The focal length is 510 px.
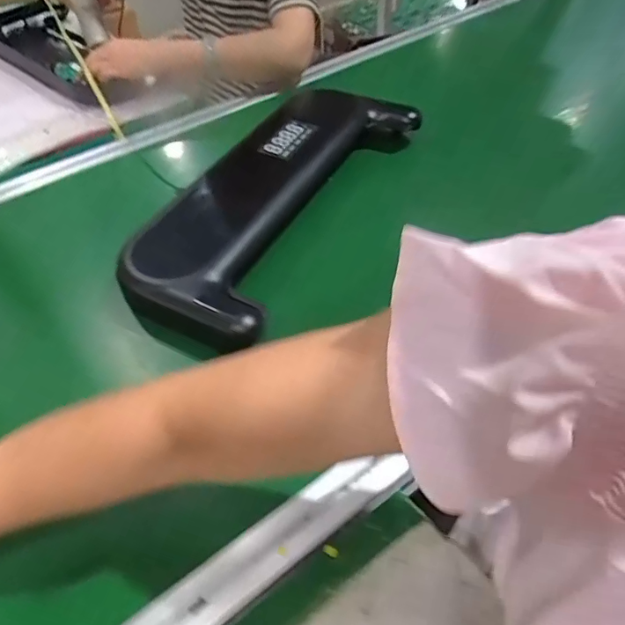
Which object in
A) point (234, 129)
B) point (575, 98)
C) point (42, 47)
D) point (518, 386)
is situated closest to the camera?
point (518, 386)

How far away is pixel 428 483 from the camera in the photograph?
0.728 feet

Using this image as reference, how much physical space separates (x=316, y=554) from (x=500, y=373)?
0.895 feet

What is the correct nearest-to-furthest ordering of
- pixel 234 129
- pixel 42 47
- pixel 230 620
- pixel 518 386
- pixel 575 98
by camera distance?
pixel 518 386 < pixel 230 620 < pixel 234 129 < pixel 42 47 < pixel 575 98

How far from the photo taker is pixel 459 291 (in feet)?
0.679

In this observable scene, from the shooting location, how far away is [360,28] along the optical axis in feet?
7.514

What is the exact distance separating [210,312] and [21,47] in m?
1.035

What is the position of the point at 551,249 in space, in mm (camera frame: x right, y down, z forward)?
(92, -24, 194)

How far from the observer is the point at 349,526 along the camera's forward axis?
41.0cm

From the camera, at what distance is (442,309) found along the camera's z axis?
0.700 feet

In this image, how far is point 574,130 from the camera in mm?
1481

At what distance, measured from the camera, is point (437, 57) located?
1085mm

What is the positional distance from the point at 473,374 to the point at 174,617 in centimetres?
31.4

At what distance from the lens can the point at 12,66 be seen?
3.285 feet

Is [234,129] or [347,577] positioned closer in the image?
[347,577]

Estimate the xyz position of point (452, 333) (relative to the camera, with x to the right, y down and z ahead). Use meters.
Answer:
(0.058, 0.009, 0.209)

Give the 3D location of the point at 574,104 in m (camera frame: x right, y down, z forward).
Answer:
(0.723, -0.575, 1.395)

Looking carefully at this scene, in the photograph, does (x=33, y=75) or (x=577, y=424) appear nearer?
(x=577, y=424)

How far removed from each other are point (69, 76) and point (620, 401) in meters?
1.048

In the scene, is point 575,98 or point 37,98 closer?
point 37,98

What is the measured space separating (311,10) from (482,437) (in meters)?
0.845

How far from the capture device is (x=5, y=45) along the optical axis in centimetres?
100.4

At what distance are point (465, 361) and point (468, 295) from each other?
27 millimetres
